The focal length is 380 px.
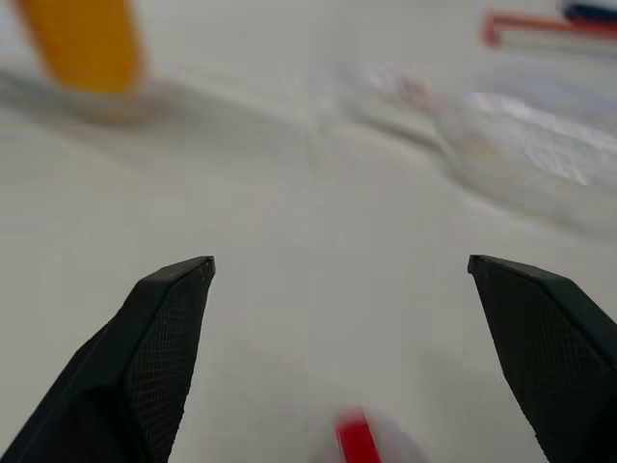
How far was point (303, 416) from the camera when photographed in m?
0.12

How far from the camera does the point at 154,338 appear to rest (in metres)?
0.07

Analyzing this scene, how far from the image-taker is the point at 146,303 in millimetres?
69

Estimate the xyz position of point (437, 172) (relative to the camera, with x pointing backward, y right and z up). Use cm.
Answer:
(-25.9, 9.0, 4.2)

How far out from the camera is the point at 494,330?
0.09 metres

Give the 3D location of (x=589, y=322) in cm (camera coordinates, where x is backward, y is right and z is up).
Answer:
(-6.4, 4.9, -1.5)

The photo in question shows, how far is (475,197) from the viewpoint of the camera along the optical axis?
244mm

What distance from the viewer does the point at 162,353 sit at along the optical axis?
0.07 metres

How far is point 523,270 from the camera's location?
0.08 m

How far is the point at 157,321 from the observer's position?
0.07 m

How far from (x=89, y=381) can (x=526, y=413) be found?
3.20 inches

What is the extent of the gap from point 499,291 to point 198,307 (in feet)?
0.23

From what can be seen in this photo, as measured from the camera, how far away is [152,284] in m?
0.07

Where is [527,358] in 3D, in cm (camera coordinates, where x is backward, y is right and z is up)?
(-7.6, 4.5, -2.5)
